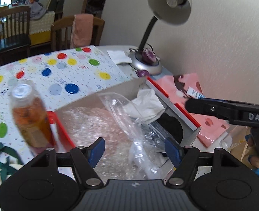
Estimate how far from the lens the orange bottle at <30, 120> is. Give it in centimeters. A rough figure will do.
approx. 17 cm
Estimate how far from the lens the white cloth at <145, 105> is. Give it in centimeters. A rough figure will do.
approx. 34 cm
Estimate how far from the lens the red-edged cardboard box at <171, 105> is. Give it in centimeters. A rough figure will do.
approx. 37 cm
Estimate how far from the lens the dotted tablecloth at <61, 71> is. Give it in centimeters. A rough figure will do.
approx. 46 cm
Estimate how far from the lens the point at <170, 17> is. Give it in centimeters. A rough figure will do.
approx. 37 cm
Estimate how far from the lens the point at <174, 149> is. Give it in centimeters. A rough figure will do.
approx. 11 cm
